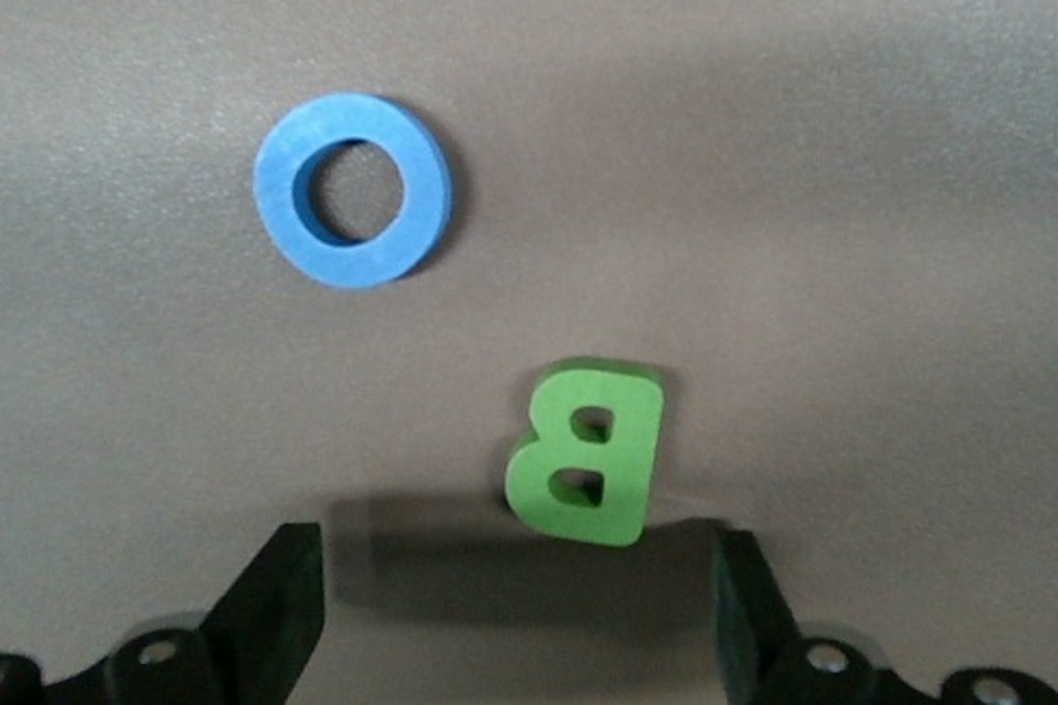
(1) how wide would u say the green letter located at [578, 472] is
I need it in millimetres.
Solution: I'd estimate 22 mm.
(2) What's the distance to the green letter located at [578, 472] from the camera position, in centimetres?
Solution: 15.1 cm, roughly.
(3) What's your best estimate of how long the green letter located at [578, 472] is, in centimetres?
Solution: It's 3.2 cm long.
